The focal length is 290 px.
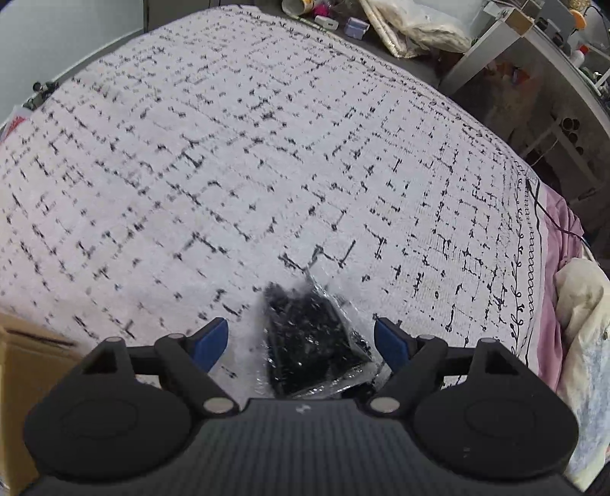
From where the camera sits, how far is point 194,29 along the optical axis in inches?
12.34

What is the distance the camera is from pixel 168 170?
0.678 feet

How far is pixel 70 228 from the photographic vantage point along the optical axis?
17.2 centimetres

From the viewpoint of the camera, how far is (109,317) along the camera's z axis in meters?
0.158

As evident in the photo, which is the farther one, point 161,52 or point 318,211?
point 161,52

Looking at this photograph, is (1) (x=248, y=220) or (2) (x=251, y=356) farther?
(1) (x=248, y=220)

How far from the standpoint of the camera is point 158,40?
0.285 metres

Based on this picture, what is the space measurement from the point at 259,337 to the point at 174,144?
0.581 feet

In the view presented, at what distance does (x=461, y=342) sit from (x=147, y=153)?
305 mm

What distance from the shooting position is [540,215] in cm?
33.1

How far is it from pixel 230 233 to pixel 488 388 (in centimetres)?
18.1

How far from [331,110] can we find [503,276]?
259 millimetres

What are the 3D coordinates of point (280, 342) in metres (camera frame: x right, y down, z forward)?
(-0.012, 0.049, 0.154)

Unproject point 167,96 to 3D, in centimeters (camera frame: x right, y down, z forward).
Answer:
(-14.3, -16.8, 24.2)

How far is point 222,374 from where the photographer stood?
0.160m

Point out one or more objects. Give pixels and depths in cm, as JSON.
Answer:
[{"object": "patterned bedspread", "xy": [267, 160], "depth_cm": 23.2}]

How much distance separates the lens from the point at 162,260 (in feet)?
0.589
